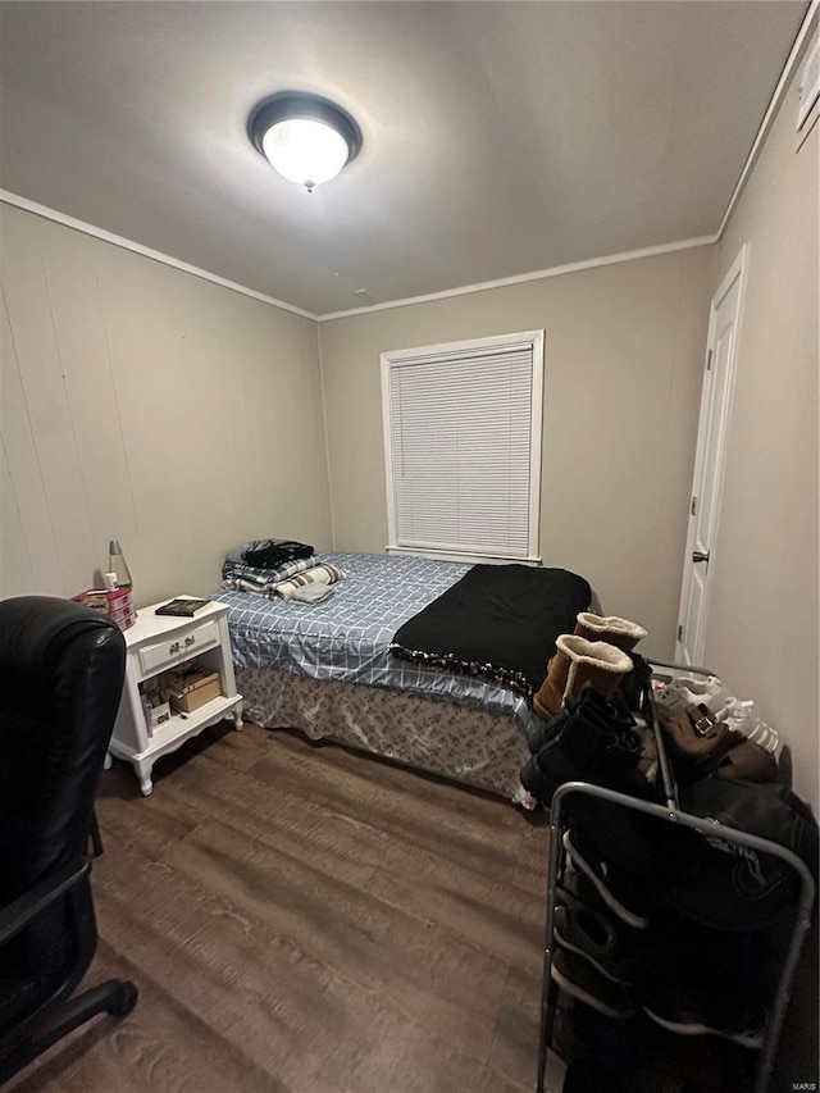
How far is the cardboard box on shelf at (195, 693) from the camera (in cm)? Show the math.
Opposite edges: (161, 689), (221, 689)
Real size ≈ 30.0 cm
Apparent size = 221 − 161 = 60 px
Focal length ≈ 440 px
Depth = focal length × real size / apparent size = 440 × 30.0 / 60 = 220.0 cm
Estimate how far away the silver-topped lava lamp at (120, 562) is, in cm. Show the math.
Opposite edges: (110, 540), (127, 588)
Real size ≈ 25.4 cm
Apparent size = √((127 − 110)² + (588 − 540)²) = 51 px
Depth = focal length × real size / apparent size = 440 × 25.4 / 51 = 219.1 cm
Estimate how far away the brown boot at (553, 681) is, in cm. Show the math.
Opposite edges: (557, 649), (544, 720)
Real size ≈ 21.1 cm
Apparent size = √((557 − 544)² + (720 − 649)²) = 72 px
Depth = focal length × real size / apparent size = 440 × 21.1 / 72 = 128.9 cm
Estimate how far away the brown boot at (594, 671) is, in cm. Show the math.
Opposite edges: (556, 656), (628, 656)
Real size ≈ 18.5 cm
Apparent size = 628 − 556 = 72 px
Depth = focal length × real size / apparent size = 440 × 18.5 / 72 = 113.1 cm
